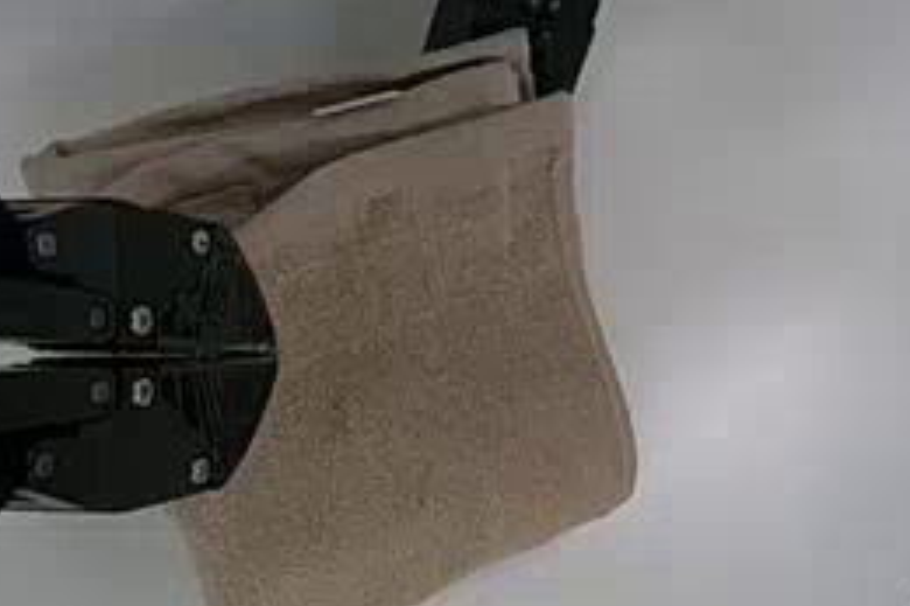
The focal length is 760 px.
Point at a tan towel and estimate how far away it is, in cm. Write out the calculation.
Position in the image: (442, 450)
Edges: (287, 113), (477, 565)
Apparent size = √((477 - 287)² + (565 - 113)²) = 490 px
Actual size ≈ 17.7 cm
Distance = focal length × actual size / apparent size = 760 × 17.7 / 490 = 27.5 cm
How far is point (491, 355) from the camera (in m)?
0.291
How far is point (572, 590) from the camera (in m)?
0.377
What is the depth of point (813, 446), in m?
0.446
